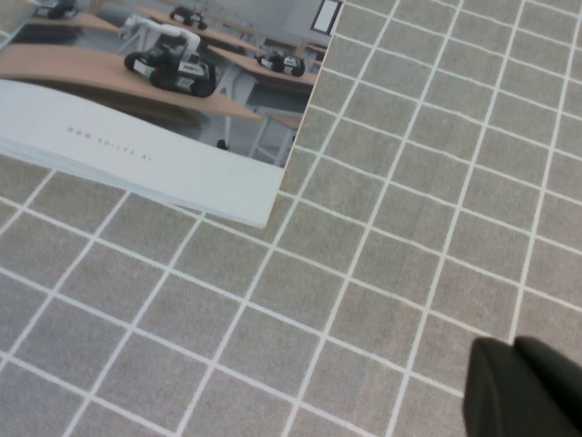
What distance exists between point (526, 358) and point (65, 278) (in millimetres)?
261

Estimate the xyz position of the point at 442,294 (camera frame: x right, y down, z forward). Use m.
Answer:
(0.089, 0.037, 0.322)

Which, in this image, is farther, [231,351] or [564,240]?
[564,240]

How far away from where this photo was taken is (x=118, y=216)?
1.070 ft

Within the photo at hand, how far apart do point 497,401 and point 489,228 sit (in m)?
0.273

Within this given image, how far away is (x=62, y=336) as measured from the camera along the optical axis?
28.8cm

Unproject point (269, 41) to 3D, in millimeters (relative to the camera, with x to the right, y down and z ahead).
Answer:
(-14, -139, 408)

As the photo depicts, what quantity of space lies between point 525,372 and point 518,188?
29.5cm

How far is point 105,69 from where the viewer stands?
0.371m

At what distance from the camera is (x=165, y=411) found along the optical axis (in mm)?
275

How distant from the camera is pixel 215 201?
0.337 metres

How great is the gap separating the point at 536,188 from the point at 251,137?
0.192 m

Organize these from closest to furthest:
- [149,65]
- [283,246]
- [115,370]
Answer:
[115,370], [283,246], [149,65]

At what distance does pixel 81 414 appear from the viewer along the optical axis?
0.887 ft

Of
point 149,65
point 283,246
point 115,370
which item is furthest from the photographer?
point 149,65

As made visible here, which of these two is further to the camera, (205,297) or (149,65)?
(149,65)

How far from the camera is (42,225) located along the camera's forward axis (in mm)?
318

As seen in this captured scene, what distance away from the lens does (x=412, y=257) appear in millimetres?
332

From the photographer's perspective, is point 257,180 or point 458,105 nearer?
point 257,180

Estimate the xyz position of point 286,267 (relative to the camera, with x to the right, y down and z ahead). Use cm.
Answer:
(-0.1, 2.1, 32.0)

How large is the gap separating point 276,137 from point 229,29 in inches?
4.01

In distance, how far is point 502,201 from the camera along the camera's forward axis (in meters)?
0.360

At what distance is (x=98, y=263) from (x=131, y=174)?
6.1 centimetres
